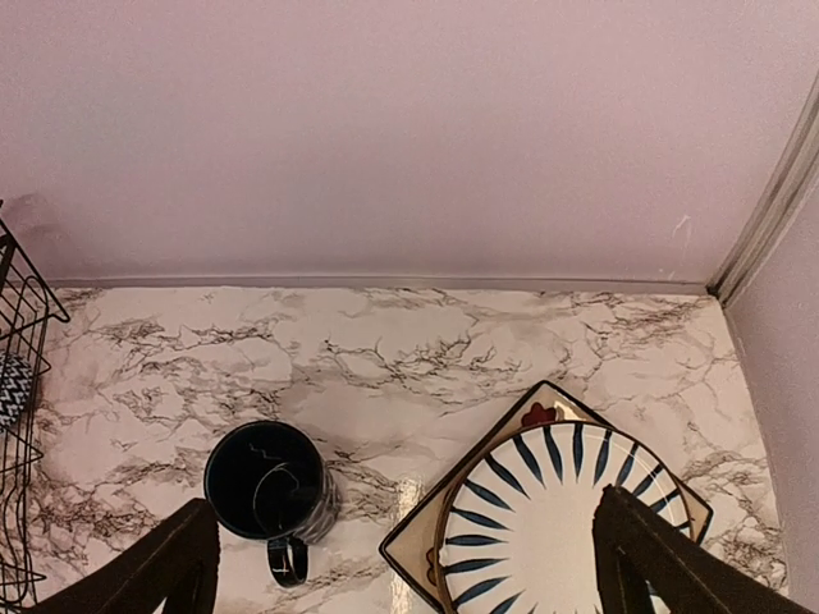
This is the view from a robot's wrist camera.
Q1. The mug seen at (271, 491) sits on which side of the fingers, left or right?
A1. Left.

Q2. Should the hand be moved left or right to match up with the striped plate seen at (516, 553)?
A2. Right.

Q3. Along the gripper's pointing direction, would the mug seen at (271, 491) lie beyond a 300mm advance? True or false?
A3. False.

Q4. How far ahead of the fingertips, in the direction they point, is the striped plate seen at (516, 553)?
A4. 113mm.

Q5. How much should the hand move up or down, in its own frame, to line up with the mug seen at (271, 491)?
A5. 211mm down.

